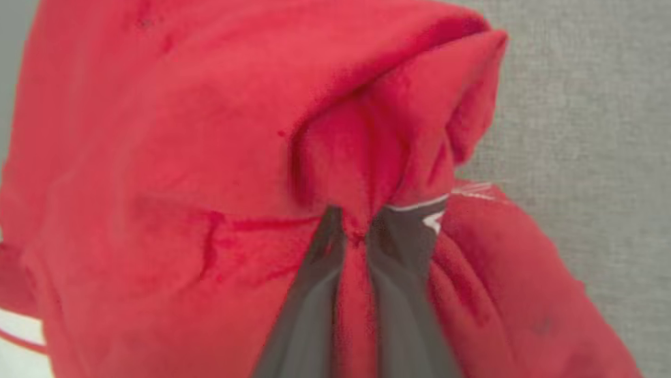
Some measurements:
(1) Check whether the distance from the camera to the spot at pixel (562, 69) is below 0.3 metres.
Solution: Yes
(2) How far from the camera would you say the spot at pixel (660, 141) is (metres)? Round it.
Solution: About 0.11 metres
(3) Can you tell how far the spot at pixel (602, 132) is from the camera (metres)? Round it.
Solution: About 0.12 metres
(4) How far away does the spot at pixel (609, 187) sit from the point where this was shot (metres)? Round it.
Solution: About 0.11 metres
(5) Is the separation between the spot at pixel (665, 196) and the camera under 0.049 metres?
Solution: No
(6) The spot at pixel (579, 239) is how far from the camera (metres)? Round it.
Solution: About 0.11 metres
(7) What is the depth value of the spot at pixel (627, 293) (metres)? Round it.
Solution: About 0.11 metres
